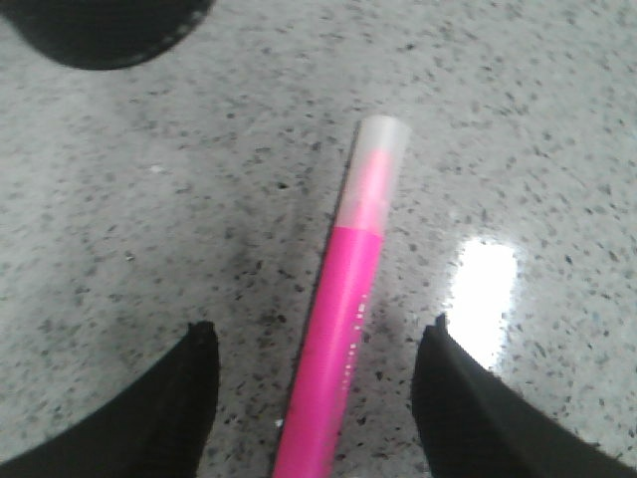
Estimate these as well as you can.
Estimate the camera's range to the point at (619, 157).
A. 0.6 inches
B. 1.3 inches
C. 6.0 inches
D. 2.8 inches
C

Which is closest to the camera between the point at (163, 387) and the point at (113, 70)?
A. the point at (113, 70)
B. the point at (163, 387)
B

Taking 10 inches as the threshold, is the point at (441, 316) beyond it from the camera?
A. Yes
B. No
B

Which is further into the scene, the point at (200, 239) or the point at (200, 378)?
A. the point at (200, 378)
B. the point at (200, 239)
B

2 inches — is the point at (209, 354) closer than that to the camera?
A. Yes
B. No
B

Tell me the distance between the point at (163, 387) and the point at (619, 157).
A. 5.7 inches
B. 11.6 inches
A

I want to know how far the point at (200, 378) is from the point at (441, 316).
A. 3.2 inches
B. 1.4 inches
A

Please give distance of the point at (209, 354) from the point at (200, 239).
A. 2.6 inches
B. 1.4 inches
A

